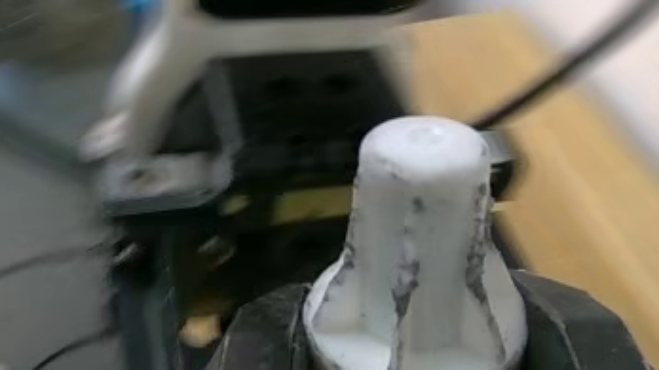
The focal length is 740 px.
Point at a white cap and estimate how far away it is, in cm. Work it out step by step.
Pixel: (416, 312)
Edge pixels: (306, 313), (523, 313)
Apparent size = 523 - 306 = 217 px
Physical size ≈ 2.4 cm
Distance from the camera = focal length · physical size / apparent size = 740 · 2.4 / 217 = 8.2 cm
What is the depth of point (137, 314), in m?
0.150
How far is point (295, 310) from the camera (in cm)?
8.4
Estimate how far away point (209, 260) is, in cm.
13.8
